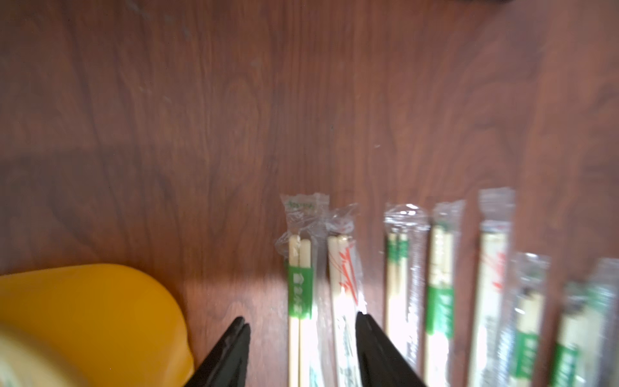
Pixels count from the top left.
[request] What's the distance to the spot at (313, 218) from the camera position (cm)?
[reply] 12.0 centimetres.
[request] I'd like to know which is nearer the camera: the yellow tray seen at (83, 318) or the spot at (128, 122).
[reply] The yellow tray seen at (83, 318).
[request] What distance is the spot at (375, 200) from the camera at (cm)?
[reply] 12.0 centimetres.
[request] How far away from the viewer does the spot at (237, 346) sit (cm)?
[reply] 7.2 centimetres.
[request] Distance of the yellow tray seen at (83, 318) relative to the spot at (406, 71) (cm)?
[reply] 17.9 centimetres.
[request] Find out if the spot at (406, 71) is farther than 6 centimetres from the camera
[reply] Yes.
